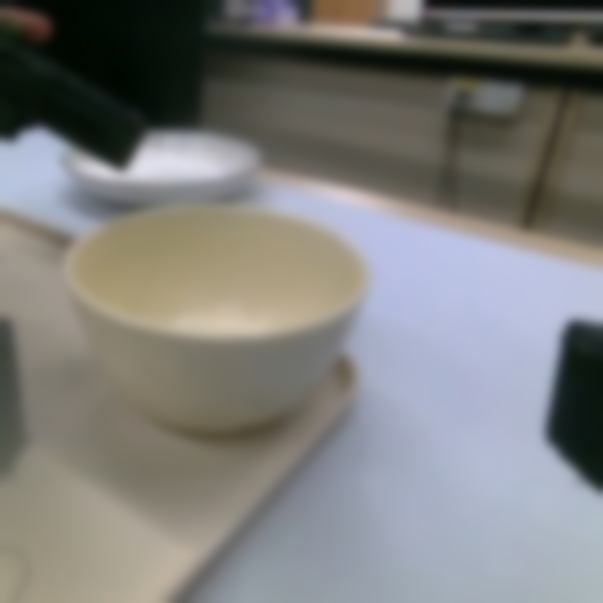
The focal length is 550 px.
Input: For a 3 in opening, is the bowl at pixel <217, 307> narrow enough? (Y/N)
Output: N
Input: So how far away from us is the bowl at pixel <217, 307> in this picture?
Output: 11.6 in
